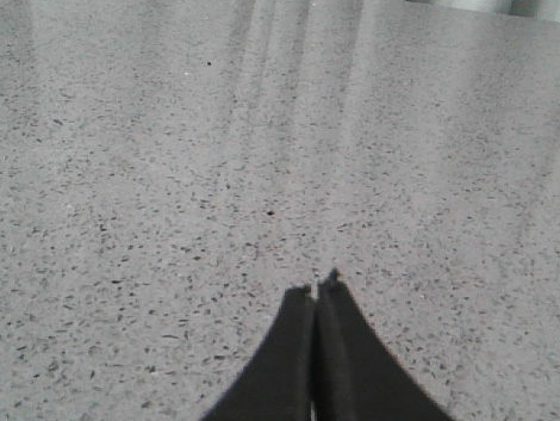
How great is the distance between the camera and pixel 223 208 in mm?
258

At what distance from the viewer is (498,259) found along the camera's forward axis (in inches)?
9.70

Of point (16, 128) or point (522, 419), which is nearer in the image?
point (522, 419)

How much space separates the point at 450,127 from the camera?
1.160 ft

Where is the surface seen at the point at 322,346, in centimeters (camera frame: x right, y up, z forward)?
(0.7, -2.1, 9.1)

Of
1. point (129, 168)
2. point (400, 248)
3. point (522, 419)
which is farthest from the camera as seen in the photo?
point (129, 168)

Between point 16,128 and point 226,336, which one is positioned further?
point 16,128

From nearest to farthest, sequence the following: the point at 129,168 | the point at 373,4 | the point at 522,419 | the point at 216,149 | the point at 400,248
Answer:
the point at 522,419
the point at 400,248
the point at 129,168
the point at 216,149
the point at 373,4

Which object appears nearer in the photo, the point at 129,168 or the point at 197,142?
the point at 129,168

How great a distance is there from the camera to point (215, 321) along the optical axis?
0.20 metres

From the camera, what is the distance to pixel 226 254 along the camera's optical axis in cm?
23.3

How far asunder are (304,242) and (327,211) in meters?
0.03

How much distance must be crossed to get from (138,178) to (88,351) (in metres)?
0.10

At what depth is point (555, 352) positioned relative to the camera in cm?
20.6

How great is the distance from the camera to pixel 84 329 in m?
0.20

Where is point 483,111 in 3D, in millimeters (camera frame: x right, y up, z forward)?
(136, 66, 379)

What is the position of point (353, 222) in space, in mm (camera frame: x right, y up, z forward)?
(33, -5, 259)

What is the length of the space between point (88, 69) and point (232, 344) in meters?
0.24

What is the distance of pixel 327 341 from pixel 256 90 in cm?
29.4

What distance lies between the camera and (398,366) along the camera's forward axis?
84mm

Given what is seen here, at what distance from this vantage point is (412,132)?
34.1 centimetres

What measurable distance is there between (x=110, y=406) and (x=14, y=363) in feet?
0.11

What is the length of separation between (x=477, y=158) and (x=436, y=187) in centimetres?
4.8
